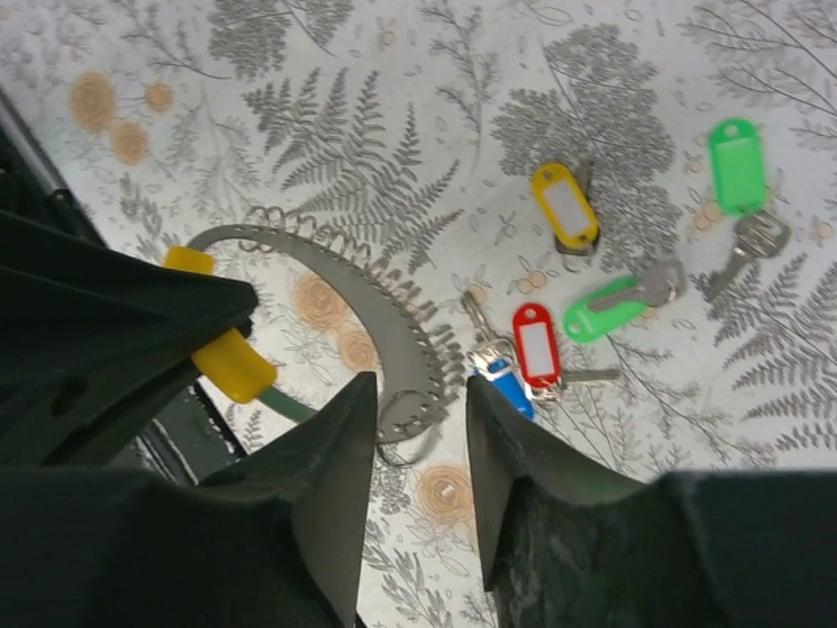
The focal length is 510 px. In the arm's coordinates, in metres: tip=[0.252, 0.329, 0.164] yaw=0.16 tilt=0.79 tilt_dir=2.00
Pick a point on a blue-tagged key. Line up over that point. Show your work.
Blue-tagged key: pixel (492, 359)
Going straight down, the gripper lands at: (492, 320)
Error right in the picture ≈ 0.001 m
Error up in the picture ≈ -0.023 m
Picture right, in the arm's axes = (cos(yaw), sin(yaw)) = (cos(0.16), sin(0.16)) = (0.987, 0.159)
Picture up, in the arm's axes = (-sin(yaw), cos(yaw)) = (-0.159, 0.987)
Move = error right × picture right + error up × picture up = 0.001 × (0.987, 0.159) + (-0.023) × (-0.159, 0.987) = (0.005, -0.023) m
New position = tip + move = (0.252, 0.329) + (0.005, -0.023) = (0.257, 0.306) m
Length of the move = √(0.005² + (-0.023)²) = 0.024 m
Already lined up (within 0.02 m)? 0.024 ≥ 0.02, so no
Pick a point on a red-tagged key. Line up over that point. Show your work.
Red-tagged key: pixel (532, 326)
Going straight down, the gripper lands at: (492, 320)
Error right in the picture ≈ 0.024 m
Error up in the picture ≈ -0.003 m
Picture right, in the arm's axes = (cos(yaw), sin(yaw)) = (cos(0.16), sin(0.16)) = (0.987, 0.159)
Picture up, in the arm's axes = (-sin(yaw), cos(yaw)) = (-0.159, 0.987)
Move = error right × picture right + error up × picture up = 0.024 × (0.987, 0.159) + (-0.003) × (-0.159, 0.987) = (0.024, 0.001) m
New position = tip + move = (0.252, 0.329) + (0.024, 0.001) = (0.276, 0.330) m
Length of the move = √(0.024² + 0.001²) = 0.024 m
Already lined up (within 0.02 m)? 0.024 ≥ 0.02, so no
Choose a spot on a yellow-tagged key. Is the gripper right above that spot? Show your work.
Yellow-tagged key: pixel (565, 206)
Going straight down, the gripper lands at: (492, 320)
Error right in the picture ≈ 0.040 m
Error up in the picture ≈ 0.064 m
Picture right, in the arm's axes = (cos(yaw), sin(yaw)) = (cos(0.16), sin(0.16)) = (0.987, 0.159)
Picture up, in the arm's axes = (-sin(yaw), cos(yaw)) = (-0.159, 0.987)
Move = error right × picture right + error up × picture up = 0.040 × (0.987, 0.159) + 0.064 × (-0.159, 0.987) = (0.029, 0.070) m
New position = tip + move = (0.252, 0.329) + (0.029, 0.070) = (0.281, 0.399) m
Length of the move = √(0.029² + 0.070²) = 0.076 m
Lined up (within 0.02 m)? 0.076 ≥ 0.02, so no
